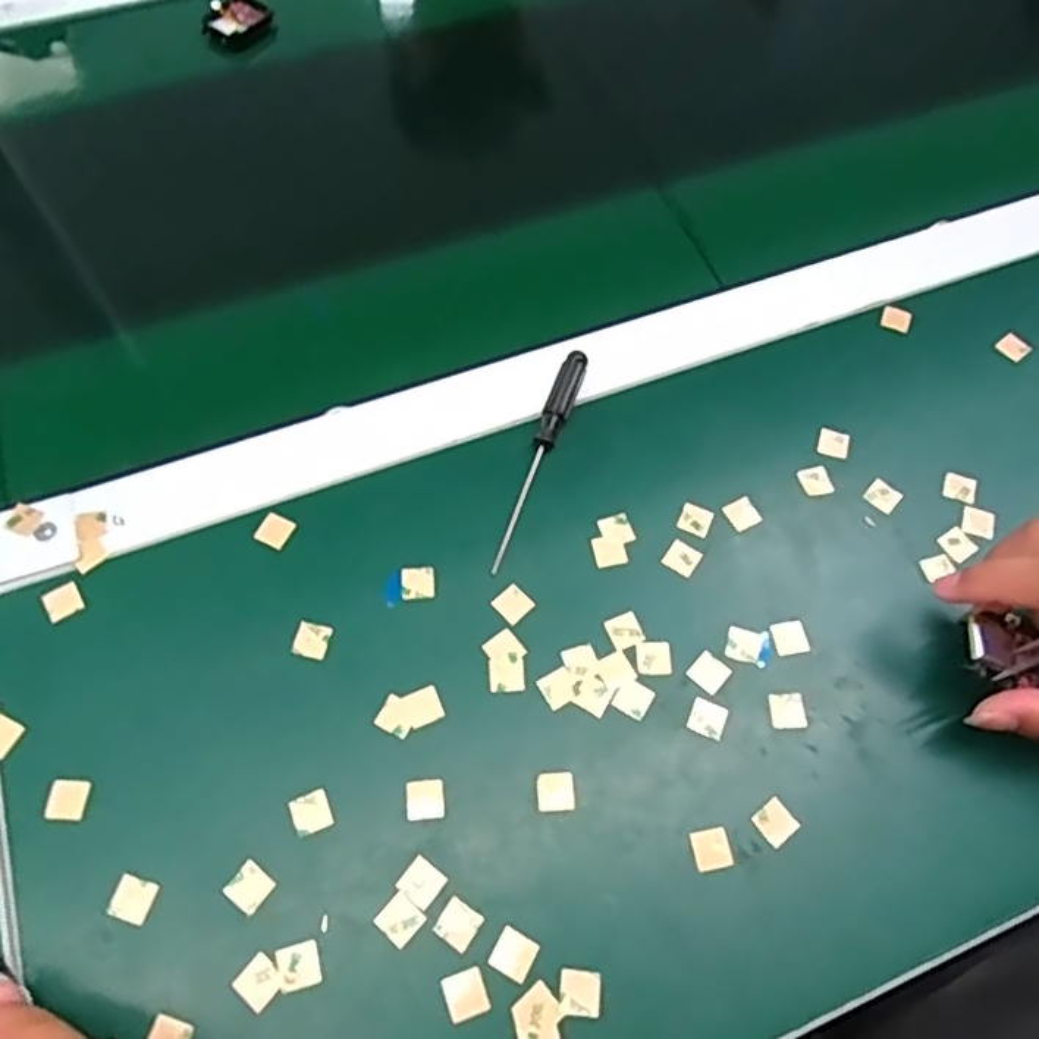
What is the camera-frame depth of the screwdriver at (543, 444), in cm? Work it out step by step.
Edge pixels: (586, 353), (491, 574)
Real size across the view ~ 12.3 cm
Apparent size = sqrt((586 - 491)**2 + (574 - 353)**2) = 241 px
Focal length ~ 820 px
Depth = focal length * real size / apparent size = 820 * 12.3 / 241 = 41.9 cm
